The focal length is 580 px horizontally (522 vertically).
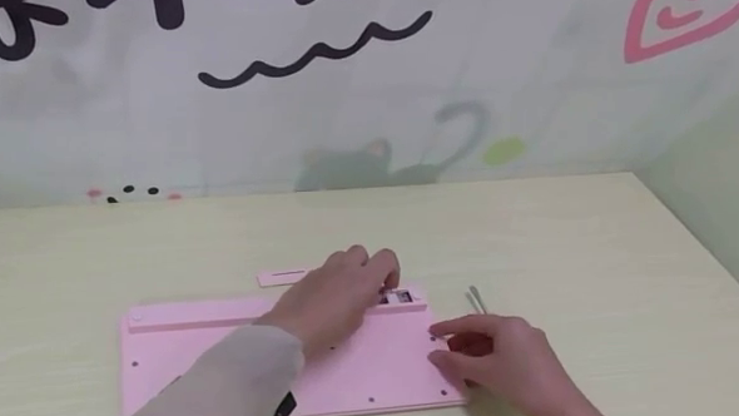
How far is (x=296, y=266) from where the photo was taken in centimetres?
56.4

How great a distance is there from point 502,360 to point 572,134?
326 mm

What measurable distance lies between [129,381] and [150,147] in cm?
24.3

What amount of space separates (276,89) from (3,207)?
1.015 ft

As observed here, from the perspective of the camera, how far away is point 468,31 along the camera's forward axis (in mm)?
550

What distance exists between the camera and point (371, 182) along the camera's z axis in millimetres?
666

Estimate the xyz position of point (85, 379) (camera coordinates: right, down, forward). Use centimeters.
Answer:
(-22.2, 15.1, 41.7)

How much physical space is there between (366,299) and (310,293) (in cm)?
4.8

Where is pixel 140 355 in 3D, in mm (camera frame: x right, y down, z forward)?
(-184, 133, 441)

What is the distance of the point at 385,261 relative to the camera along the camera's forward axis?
484 mm

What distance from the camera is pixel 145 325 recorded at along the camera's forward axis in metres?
0.457

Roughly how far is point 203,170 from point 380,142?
183 millimetres

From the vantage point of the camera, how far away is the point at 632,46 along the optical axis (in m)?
0.608

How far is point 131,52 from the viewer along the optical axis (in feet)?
1.436

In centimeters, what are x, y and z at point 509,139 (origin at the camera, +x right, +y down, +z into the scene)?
(14.0, -7.7, 66.9)

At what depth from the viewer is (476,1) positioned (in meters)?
0.526

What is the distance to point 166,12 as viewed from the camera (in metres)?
0.421
